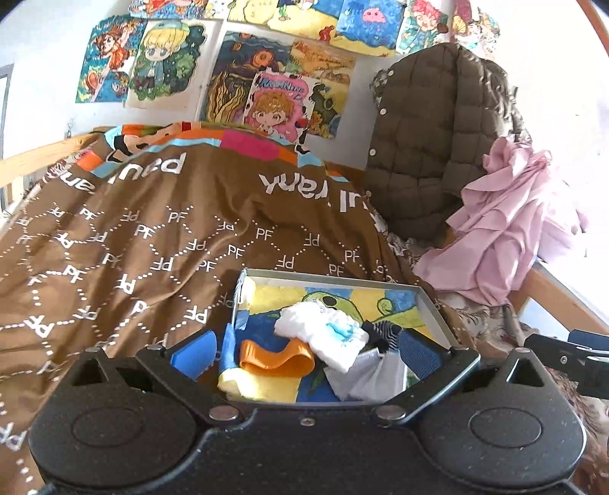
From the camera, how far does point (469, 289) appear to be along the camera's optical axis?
51.2 centimetres

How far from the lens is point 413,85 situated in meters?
0.69

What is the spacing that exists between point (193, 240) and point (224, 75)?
0.75 metres

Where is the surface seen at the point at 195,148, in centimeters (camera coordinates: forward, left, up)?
(59.7, 26.7, 27.0)

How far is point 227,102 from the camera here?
893 mm

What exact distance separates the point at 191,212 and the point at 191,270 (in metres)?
0.13

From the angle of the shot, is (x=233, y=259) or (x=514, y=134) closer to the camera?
(x=233, y=259)

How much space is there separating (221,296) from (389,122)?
2.335 ft

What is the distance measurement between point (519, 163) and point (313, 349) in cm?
60.4

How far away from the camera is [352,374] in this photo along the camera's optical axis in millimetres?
348

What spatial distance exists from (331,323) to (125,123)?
103.0 cm

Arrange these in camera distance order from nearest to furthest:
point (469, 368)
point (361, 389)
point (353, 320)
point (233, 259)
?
1. point (469, 368)
2. point (361, 389)
3. point (353, 320)
4. point (233, 259)

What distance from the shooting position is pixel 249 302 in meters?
0.45

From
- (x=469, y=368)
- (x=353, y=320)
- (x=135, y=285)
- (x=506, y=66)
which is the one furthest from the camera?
(x=506, y=66)

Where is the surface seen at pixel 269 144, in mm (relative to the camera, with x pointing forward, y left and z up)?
(701, 101, 311)

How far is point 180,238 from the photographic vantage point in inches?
17.70

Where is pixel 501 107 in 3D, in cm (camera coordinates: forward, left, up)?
(56.5, -53.5, 43.0)

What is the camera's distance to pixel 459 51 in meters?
0.59

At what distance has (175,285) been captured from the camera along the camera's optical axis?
391 mm

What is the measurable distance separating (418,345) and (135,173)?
0.64m

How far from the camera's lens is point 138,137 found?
2.435 ft

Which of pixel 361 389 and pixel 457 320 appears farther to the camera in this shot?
pixel 457 320
